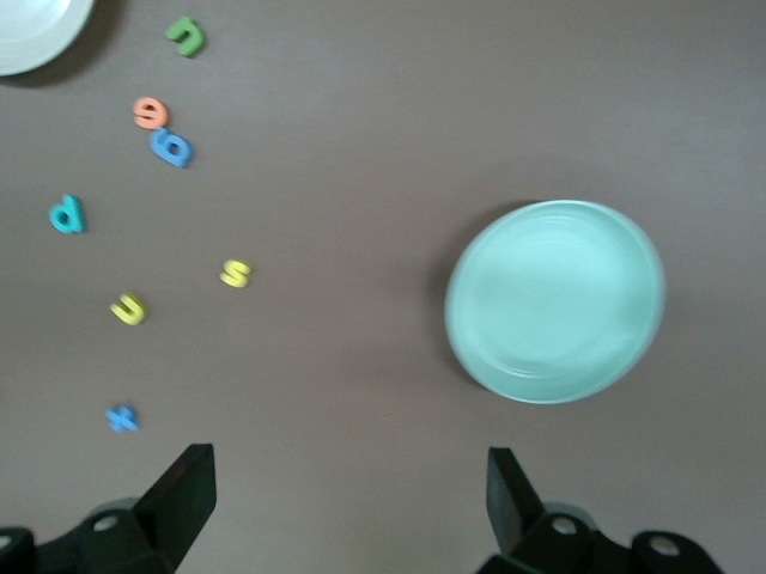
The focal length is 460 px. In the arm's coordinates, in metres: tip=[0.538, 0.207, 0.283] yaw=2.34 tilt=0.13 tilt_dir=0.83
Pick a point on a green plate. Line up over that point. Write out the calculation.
Green plate: at (554, 304)
Where the gripper would land: (369, 278)
Offset right in the picture ≈ 0.179 m
Offset up in the picture ≈ -0.025 m
Picture right, in the arm's axes = (cos(yaw), sin(yaw)) = (cos(2.34), sin(2.34)) = (-0.696, 0.718)
Picture up, in the arm's axes = (-sin(yaw), cos(yaw)) = (-0.718, -0.696)
Move = offset right * picture right + offset up * picture up = 0.179 * (-0.696, 0.718) + (-0.025) * (-0.718, -0.696) = (-0.107, 0.146) m
Goal = tip + move = (0.538, 0.207) + (-0.107, 0.146) = (0.431, 0.353) m
Length of the move = sqrt((-0.107)^2 + 0.146^2) = 0.181 m
Lined up before the move (within 0.02 m)? 0.181 >= 0.02, so no
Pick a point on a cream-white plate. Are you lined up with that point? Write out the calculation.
Cream-white plate: at (38, 29)
Where the gripper would land: (369, 278)
Offset right in the picture ≈ -0.266 m
Offset up in the picture ≈ 0.216 m
Picture right, in the arm's axes = (cos(yaw), sin(yaw)) = (cos(2.34), sin(2.34)) = (-0.696, 0.718)
Picture up, in the arm's axes = (-sin(yaw), cos(yaw)) = (-0.718, -0.696)
Move = offset right * picture right + offset up * picture up = -0.266 * (-0.696, 0.718) + 0.216 * (-0.718, -0.696) = (0.030, -0.341) m
Goal = tip + move = (0.538, 0.207) + (0.030, -0.341) = (0.568, -0.134) m
Length of the move = sqrt(0.030^2 + (-0.341)^2) = 0.342 m
Lined up (within 0.02 m)? 0.342 >= 0.02, so no
